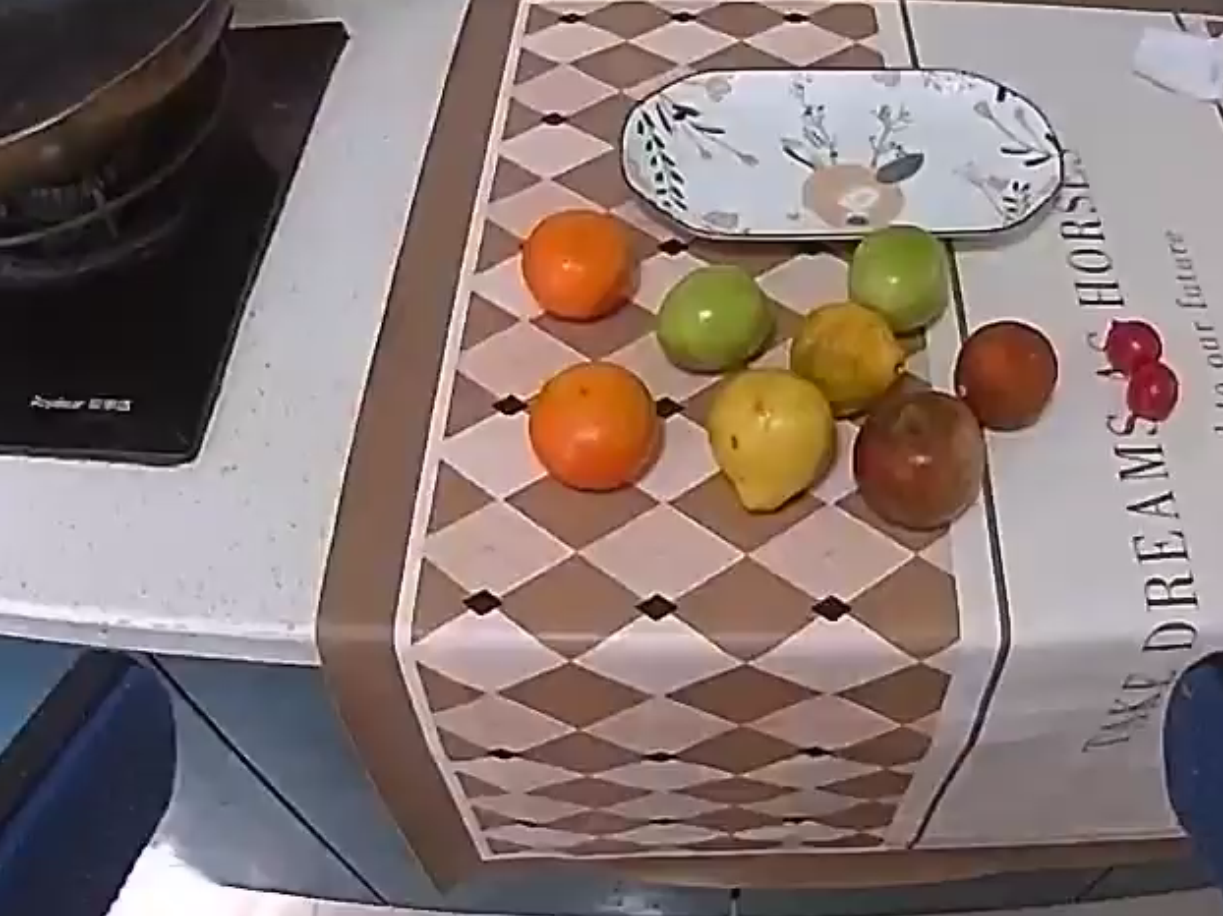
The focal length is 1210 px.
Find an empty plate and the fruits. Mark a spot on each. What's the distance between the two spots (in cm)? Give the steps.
Empty plate: at (846, 156), depth ≈ 76.3 cm
Fruits: at (773, 443), depth ≈ 57.2 cm
Gap in the image plane ≈ 17.4 cm
Depth gap = 76.3 − 57.2 = 19.1 cm
Distance = √(gap in the image plane² + depth gap²) = √(17.4² + 19.1²) = 25.8 cm
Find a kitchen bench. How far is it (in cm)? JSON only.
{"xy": [187, 545], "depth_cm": 59.0}
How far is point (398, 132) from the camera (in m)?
0.804
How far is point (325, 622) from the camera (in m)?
0.561
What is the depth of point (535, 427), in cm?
59.9
